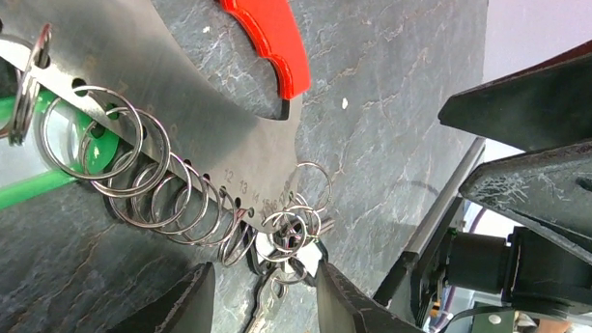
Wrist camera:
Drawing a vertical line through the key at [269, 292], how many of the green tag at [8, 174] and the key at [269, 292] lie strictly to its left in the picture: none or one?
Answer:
one
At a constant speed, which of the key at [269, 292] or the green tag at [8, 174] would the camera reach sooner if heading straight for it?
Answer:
the green tag
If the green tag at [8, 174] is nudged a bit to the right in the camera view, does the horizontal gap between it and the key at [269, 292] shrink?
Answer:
yes
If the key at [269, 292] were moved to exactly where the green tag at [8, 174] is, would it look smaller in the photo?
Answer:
no
